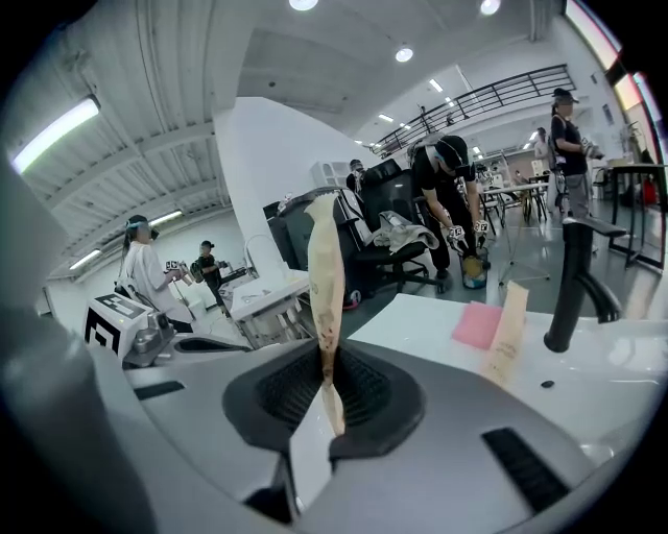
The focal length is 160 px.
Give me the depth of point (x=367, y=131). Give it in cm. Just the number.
545.0
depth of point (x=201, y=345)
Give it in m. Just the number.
0.137
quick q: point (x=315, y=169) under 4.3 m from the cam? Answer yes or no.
Yes
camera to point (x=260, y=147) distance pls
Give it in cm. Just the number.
200.0
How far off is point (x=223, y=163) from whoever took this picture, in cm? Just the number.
122.8
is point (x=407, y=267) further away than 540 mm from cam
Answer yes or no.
Yes
